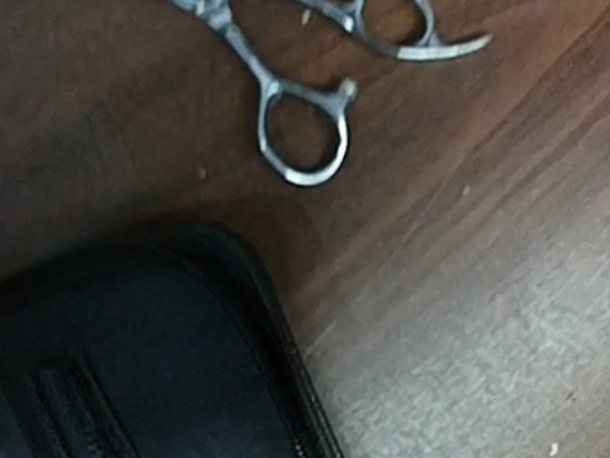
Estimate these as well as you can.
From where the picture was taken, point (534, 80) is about 17 centimeters away.
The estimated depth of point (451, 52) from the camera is 17 centimeters.
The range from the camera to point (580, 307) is 18 centimeters.
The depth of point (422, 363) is 18 centimeters.
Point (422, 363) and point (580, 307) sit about 6 centimeters from each other.
